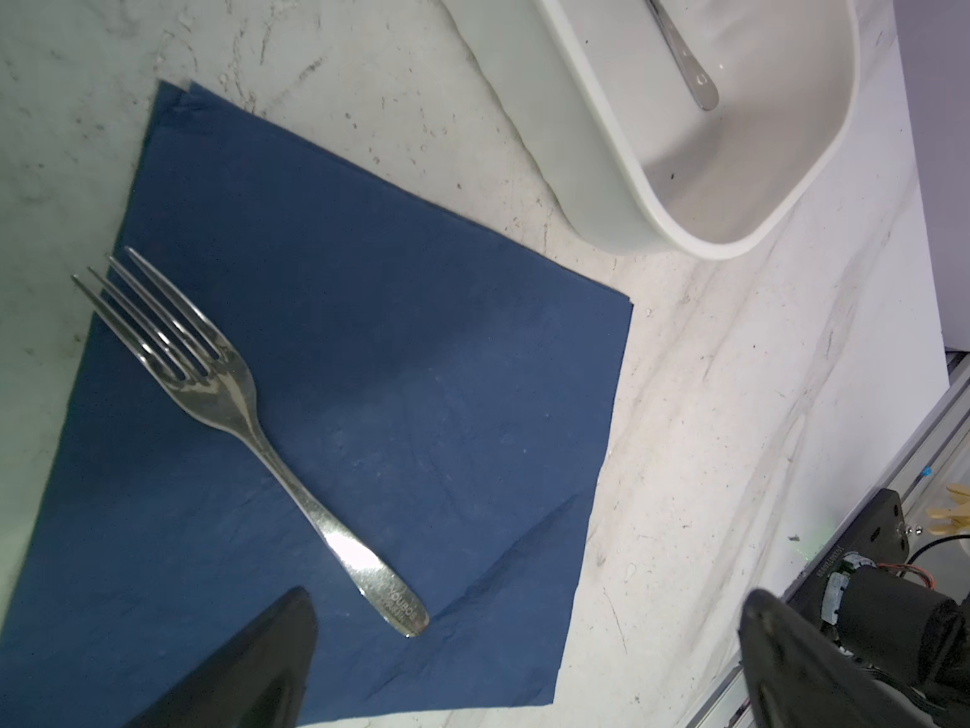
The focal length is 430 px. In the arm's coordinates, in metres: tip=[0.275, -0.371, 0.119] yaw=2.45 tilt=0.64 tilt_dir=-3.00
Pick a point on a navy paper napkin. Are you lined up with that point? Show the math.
Navy paper napkin: at (432, 350)
Where the gripper would land if it went straight down: (425, 498)
Offset right in the image ≈ 0.002 m
Offset up in the image ≈ 0.059 m
Image right, in the arm's axes = (cos(yaw), sin(yaw)) = (cos(2.45), sin(2.45)) = (-0.770, 0.638)
Image up, in the arm's axes = (-sin(yaw), cos(yaw)) = (-0.638, -0.770)
Move = offset right × image right + offset up × image up = 0.002 × (-0.770, 0.638) + 0.059 × (-0.638, -0.770) = (-0.039, -0.044) m
Target = tip + move = (0.275, -0.371) + (-0.039, -0.044) = (0.236, -0.415) m
Distance to move = √((-0.039)² + (-0.044)²) = 0.059 m
Lined up (within 0.02 m)? 0.059 ≥ 0.02, so no
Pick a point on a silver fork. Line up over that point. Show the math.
Silver fork: at (184, 352)
Where the gripper would land if it went straight down: (425, 498)
Offset right in the image ≈ -0.081 m
Offset up in the image ≈ 0.057 m
Image right, in the arm's axes = (cos(yaw), sin(yaw)) = (cos(2.45), sin(2.45)) = (-0.770, 0.638)
Image up, in the arm's axes = (-sin(yaw), cos(yaw)) = (-0.638, -0.770)
Move = offset right × image right + offset up × image up = -0.081 × (-0.770, 0.638) + 0.057 × (-0.638, -0.770) = (0.026, -0.096) m
Target = tip + move = (0.275, -0.371) + (0.026, -0.096) = (0.301, -0.467) m
Distance to move = √(0.026² + (-0.096)²) = 0.099 m
Already lined up (within 0.02 m)? 0.099 ≥ 0.02, so no
